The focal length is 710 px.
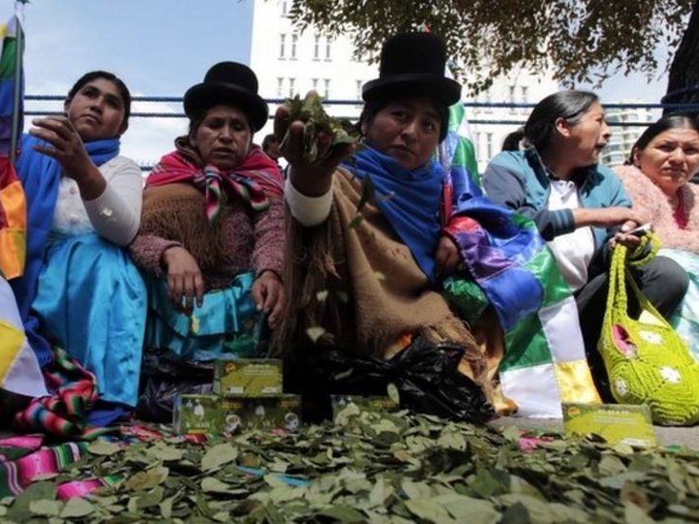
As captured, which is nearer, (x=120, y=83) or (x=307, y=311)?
(x=307, y=311)

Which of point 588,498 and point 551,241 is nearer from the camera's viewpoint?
point 588,498

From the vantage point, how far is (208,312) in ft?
7.96

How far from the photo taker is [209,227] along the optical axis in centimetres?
257

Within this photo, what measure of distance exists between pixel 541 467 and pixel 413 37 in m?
1.81

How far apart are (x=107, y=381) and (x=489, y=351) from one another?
1.43 meters

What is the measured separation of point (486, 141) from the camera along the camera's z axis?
24.6 ft

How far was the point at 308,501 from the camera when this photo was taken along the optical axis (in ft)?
4.35

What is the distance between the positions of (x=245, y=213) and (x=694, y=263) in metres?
1.98

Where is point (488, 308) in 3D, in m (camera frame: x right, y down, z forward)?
(0.53, 0.18, 2.74)

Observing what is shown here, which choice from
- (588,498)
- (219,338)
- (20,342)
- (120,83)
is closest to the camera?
(588,498)

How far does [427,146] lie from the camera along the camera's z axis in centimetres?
264

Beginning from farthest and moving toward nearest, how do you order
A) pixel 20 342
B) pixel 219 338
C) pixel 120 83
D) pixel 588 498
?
pixel 120 83 > pixel 219 338 > pixel 20 342 > pixel 588 498

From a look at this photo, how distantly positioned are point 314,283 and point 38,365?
2.95 feet

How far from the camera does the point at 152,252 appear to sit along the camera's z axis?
2.41 meters

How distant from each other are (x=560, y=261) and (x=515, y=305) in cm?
38

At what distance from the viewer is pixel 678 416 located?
262 centimetres

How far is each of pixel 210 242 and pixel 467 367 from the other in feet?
3.36

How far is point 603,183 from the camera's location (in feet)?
10.8

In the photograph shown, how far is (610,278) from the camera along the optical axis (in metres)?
2.84

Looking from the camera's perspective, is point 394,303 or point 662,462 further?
point 394,303

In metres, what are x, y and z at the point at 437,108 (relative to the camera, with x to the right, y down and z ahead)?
(0.33, -0.57, 2.65)

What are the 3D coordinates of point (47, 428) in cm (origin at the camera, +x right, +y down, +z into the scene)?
(-83, 46, 191)
